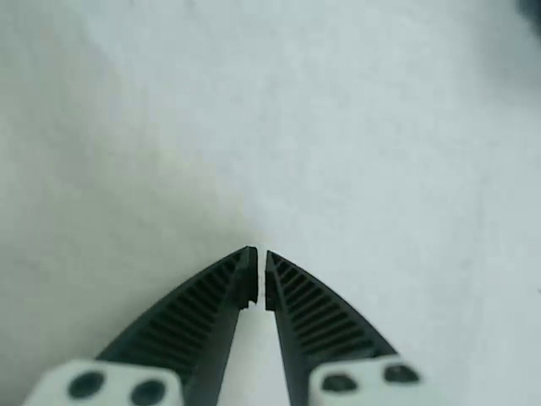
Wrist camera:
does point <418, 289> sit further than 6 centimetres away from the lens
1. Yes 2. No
1
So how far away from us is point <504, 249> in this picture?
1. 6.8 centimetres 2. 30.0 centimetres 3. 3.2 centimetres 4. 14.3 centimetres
4
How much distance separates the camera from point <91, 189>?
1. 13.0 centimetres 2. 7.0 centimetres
1
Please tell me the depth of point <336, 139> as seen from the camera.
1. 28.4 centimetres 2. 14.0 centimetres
2
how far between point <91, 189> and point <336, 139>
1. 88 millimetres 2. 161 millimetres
1
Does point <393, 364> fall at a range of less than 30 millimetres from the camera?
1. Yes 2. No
2
